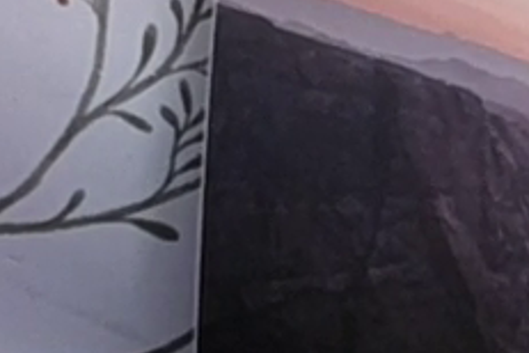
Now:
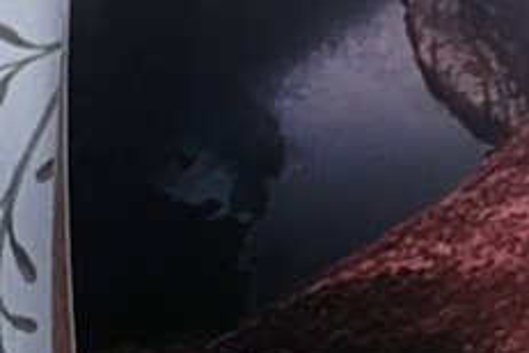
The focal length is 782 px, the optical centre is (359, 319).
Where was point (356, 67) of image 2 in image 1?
out of view
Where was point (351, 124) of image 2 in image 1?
out of view
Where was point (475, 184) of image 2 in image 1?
out of view
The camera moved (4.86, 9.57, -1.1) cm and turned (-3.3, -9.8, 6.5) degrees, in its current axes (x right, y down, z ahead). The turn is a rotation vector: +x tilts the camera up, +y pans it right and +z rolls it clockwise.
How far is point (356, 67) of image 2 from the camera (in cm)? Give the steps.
In image 1: out of view, so can't triangulate
Estimated depth ≈ 13.4 cm
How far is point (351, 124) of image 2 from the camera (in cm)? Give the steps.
In image 1: out of view, so can't triangulate
Estimated depth ≈ 13.2 cm
